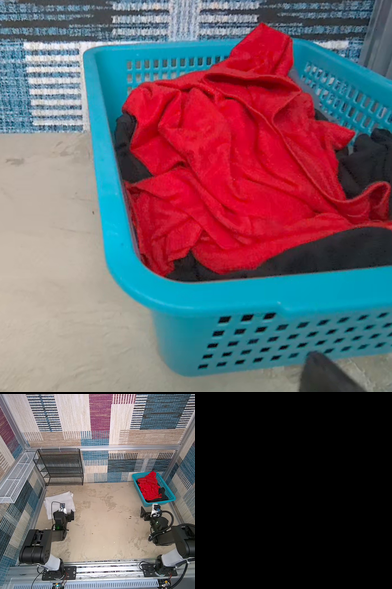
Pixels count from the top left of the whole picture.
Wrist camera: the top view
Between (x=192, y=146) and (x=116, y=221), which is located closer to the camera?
(x=116, y=221)

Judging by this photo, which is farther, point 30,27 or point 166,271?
point 30,27

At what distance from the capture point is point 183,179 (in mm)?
281

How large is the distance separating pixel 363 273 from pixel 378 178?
155 millimetres

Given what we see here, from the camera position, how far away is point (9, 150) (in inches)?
16.29

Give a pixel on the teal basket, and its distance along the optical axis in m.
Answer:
(341, 296), 0.160 m

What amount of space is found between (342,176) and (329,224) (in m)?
0.061

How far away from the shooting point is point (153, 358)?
24.1 cm

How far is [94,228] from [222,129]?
13.7cm

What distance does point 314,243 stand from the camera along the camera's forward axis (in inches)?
8.97

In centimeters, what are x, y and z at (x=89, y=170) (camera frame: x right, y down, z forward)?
(-11.8, -2.7, 39.8)

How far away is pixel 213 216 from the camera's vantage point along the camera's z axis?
268 mm

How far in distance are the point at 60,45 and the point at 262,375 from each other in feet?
1.269

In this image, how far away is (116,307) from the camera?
0.266 meters

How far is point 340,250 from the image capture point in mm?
226

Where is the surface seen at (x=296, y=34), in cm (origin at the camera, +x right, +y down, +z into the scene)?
(11.5, -18.2, 47.5)

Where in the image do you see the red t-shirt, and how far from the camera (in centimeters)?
(224, 162), 27.0 centimeters

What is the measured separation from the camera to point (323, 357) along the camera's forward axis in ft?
0.337

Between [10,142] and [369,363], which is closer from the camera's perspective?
[369,363]
